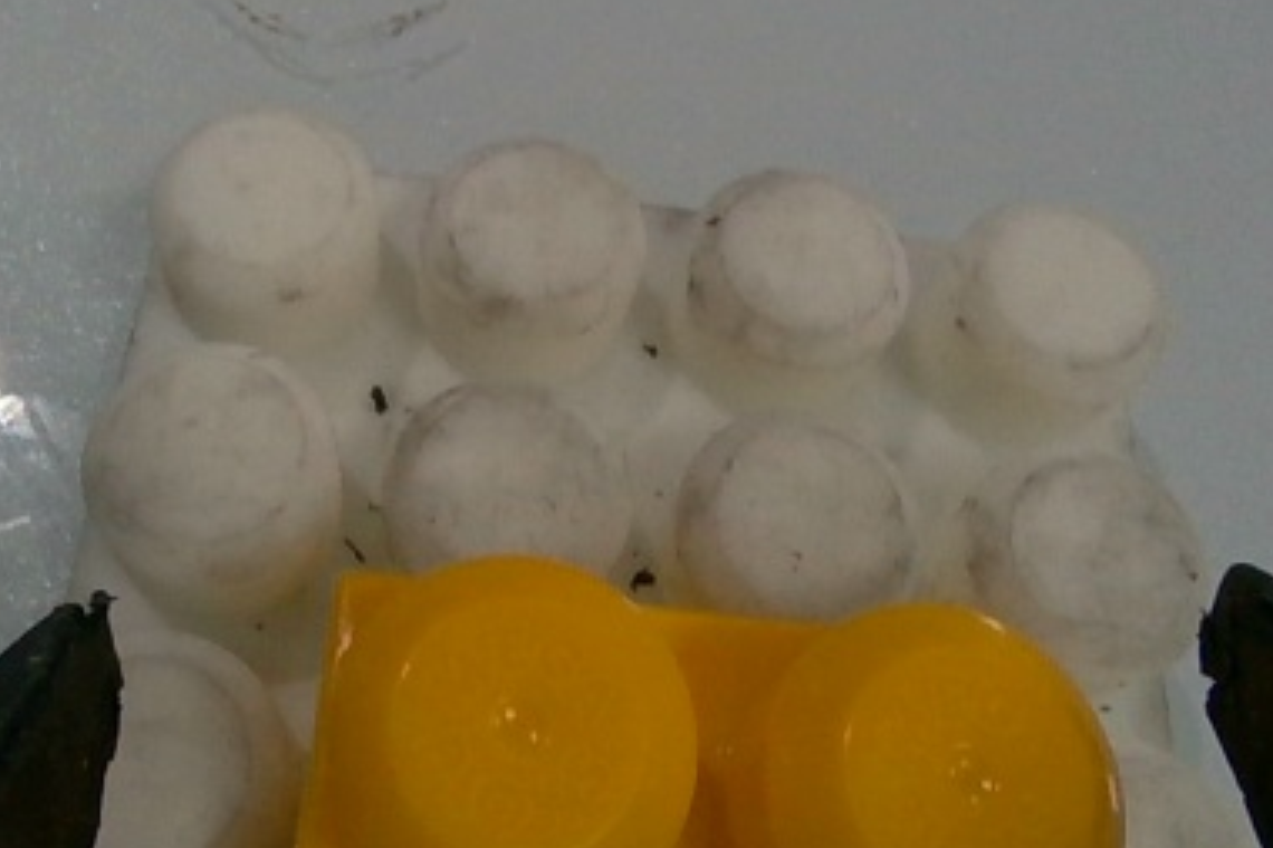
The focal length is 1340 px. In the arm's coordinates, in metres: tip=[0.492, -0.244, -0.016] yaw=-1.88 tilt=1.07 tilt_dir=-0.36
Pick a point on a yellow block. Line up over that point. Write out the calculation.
Yellow block: at (691, 789)
Spot straight below the gripper: (619, 584)
Error right in the picture ≈ 0.005 m
Error up in the picture ≈ -0.014 m
Picture right, in the arm's axes = (cos(yaw), sin(yaw)) = (cos(-1.88), sin(-1.88)) = (-0.304, -0.953)
Picture up, in the arm's axes = (-sin(yaw), cos(yaw)) = (0.953, -0.304)
Move = error right · picture right + error up · picture up = 0.005 · (-0.304, -0.953) + (-0.014) · (0.953, -0.304) = (-0.015, -0.001) m
Goal = tip + move = (0.492, -0.244) + (-0.015, -0.001) = (0.477, -0.245) m
Distance to move = √((-0.015)² + (-0.001)²) = 0.015 m
Lined up already (within 0.02 m)? 0.015 < 0.02, so yes
